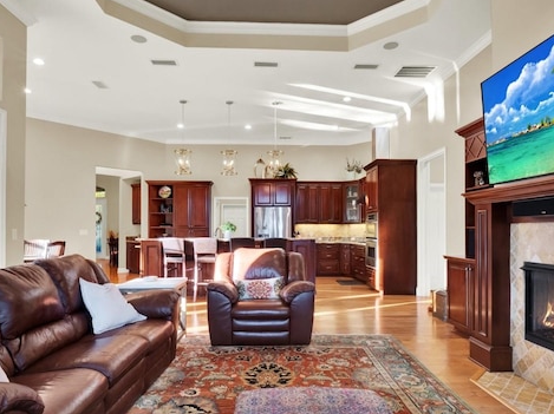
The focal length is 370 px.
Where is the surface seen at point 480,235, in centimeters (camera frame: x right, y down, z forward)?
(186, 26, 338)

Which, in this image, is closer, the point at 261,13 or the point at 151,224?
the point at 261,13

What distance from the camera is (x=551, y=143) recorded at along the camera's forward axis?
2.39 m

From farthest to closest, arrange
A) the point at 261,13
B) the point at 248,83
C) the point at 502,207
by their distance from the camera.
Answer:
the point at 248,83
the point at 261,13
the point at 502,207

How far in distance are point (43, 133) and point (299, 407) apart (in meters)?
8.27

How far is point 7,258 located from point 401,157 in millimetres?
6410

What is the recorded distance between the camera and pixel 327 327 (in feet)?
14.5

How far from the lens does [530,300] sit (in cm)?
297

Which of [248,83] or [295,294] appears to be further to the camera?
[248,83]

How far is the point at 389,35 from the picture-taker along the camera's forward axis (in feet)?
14.6

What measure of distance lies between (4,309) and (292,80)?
4.86 meters

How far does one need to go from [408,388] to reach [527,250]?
149 centimetres

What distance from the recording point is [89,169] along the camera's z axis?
8.37m

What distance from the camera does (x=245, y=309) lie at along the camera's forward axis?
3.65 m

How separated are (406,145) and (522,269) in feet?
14.0

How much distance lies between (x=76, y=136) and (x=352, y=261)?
7.01 metres

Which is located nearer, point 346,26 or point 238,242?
point 346,26

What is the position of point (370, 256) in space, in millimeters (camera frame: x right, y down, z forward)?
(1870, 1006, 7367)

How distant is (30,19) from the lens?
3.92 meters

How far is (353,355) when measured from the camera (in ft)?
11.3

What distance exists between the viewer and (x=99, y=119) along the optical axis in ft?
26.2

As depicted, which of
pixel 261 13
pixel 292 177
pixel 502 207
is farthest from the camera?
pixel 292 177

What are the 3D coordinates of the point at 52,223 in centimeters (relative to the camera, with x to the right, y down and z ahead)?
(-477, 36, 773)
